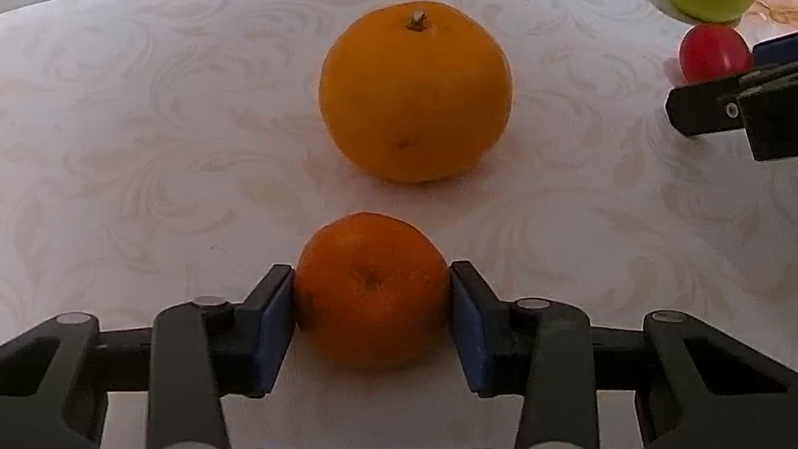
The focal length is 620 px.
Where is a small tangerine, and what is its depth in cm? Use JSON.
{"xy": [372, 290], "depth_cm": 13.3}
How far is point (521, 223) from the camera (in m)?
0.186
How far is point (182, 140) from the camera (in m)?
0.222
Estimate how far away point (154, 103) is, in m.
0.239
